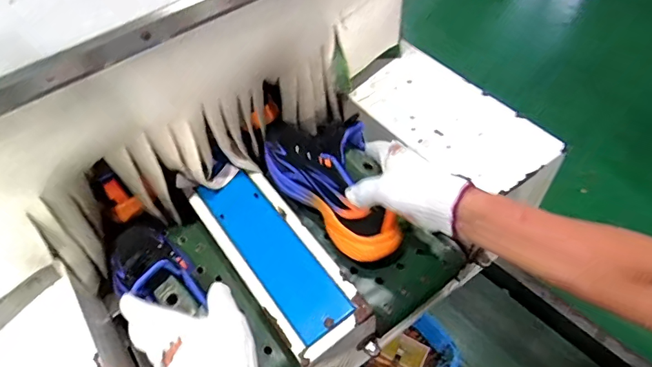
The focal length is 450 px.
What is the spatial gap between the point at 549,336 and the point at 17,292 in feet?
4.17

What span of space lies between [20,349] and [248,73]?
39.7 cm

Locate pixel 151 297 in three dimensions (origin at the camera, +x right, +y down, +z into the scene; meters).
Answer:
(-0.182, 0.118, 0.466)

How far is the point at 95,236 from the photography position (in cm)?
56.8

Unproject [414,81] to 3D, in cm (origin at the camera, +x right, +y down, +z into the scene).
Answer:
(12.9, -14.8, 64.9)

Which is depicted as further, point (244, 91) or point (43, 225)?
point (244, 91)

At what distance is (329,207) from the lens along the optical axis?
575 mm

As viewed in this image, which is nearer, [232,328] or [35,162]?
[232,328]

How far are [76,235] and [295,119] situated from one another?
33.0 centimetres

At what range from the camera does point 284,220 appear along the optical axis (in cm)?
58.9

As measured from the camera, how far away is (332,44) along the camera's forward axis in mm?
619

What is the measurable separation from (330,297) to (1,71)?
0.41 meters

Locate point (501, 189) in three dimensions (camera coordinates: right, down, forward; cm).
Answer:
(20.6, 0.7, 52.7)

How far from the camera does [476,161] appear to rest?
551 millimetres

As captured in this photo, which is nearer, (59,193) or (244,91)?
(59,193)

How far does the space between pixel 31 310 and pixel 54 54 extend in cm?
27.7

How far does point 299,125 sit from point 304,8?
0.597 ft

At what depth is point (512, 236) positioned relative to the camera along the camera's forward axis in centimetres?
44.0

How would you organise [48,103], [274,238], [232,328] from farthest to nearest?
[274,238] > [48,103] > [232,328]

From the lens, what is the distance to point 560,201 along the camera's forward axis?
186.8cm

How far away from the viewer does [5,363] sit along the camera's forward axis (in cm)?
45.7

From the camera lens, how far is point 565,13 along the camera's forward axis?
238.3cm

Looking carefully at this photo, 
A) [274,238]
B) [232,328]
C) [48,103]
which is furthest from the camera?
[274,238]
